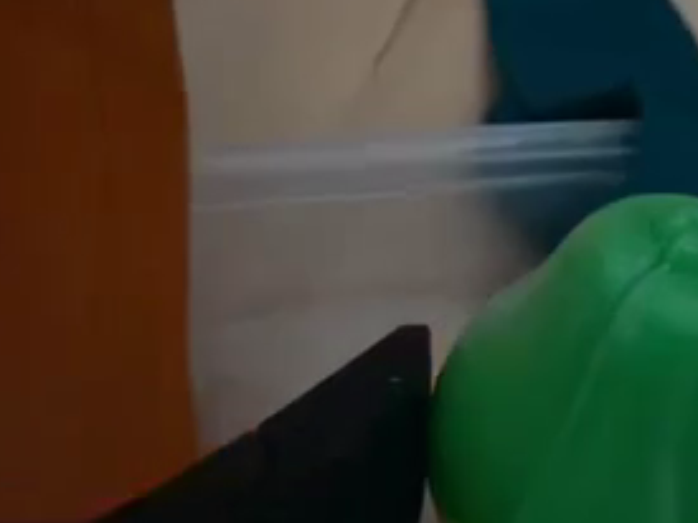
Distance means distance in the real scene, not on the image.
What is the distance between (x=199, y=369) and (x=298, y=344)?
0.025m

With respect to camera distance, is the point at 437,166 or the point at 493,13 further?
the point at 493,13

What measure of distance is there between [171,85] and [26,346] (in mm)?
50

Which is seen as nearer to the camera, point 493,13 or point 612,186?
point 612,186

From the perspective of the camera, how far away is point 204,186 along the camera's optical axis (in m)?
0.172

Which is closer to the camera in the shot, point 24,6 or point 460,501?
point 460,501

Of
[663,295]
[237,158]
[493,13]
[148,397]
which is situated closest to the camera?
[663,295]

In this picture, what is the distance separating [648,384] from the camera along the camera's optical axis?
0.079m

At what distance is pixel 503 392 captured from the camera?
3.51 inches

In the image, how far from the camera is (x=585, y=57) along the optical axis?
0.255 m

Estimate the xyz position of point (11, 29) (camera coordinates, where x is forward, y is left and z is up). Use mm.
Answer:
(150, 55, 39)

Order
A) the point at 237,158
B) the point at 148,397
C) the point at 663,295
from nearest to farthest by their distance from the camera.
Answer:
the point at 663,295, the point at 148,397, the point at 237,158

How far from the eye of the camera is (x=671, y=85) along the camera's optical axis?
25.5 centimetres

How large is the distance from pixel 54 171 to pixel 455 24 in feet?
0.500

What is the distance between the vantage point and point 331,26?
0.256 metres

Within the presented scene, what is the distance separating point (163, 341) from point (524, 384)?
0.078 metres

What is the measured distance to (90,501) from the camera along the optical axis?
142 mm

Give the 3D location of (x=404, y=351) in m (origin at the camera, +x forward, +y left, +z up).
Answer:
(0.098, -0.007, -0.011)

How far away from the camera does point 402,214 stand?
0.243m

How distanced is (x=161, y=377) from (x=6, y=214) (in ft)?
0.117

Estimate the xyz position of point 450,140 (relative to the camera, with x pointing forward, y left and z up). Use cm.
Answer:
(17.9, -2.2, 2.6)

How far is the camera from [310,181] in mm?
176

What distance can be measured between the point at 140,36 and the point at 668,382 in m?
0.113
